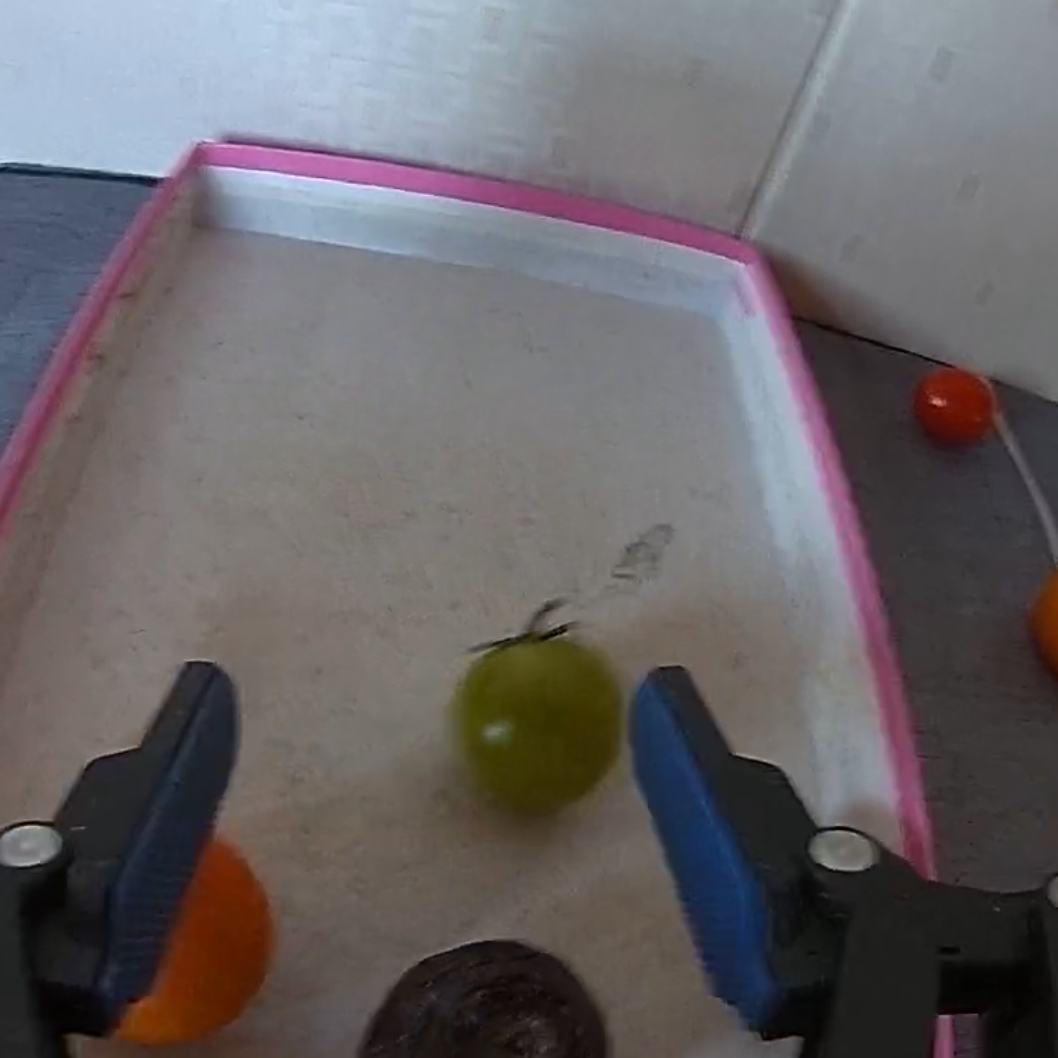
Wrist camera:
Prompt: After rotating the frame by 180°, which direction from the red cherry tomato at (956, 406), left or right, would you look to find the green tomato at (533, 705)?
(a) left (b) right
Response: b

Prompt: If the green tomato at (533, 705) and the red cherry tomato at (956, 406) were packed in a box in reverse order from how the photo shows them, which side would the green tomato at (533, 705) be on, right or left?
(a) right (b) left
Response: a

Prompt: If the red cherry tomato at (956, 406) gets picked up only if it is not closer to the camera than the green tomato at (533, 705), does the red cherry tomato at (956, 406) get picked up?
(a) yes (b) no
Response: a

